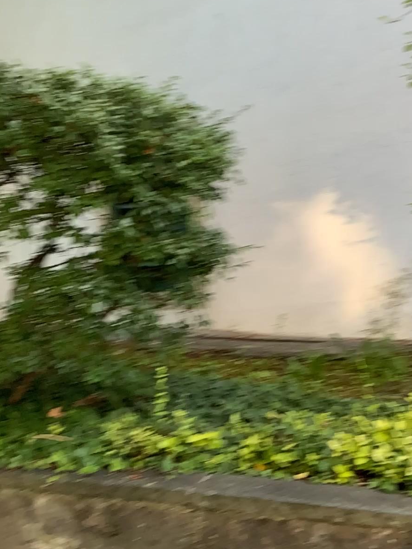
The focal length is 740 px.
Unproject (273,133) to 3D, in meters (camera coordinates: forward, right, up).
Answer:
(3.63, 0.33, 0.70)

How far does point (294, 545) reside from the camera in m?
2.36

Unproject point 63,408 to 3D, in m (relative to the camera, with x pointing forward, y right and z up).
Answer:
(3.21, -0.60, -0.57)

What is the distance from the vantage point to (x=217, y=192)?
2.84 metres

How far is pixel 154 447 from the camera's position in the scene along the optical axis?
2.72m

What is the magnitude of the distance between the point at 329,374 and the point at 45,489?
1.43 m

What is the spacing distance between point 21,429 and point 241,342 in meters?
1.54

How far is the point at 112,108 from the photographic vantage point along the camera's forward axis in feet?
8.66

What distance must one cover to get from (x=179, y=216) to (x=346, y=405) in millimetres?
979

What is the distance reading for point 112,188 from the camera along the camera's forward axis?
273 centimetres

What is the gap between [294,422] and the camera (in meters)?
2.74

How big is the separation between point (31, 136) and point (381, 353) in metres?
2.25

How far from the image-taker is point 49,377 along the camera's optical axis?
339cm

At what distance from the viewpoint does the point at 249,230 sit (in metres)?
3.11

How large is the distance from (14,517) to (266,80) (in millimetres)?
2255

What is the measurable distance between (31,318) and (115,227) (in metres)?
0.77

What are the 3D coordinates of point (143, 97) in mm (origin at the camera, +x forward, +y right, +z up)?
(2681, -225, 640)

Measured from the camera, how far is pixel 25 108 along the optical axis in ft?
9.30
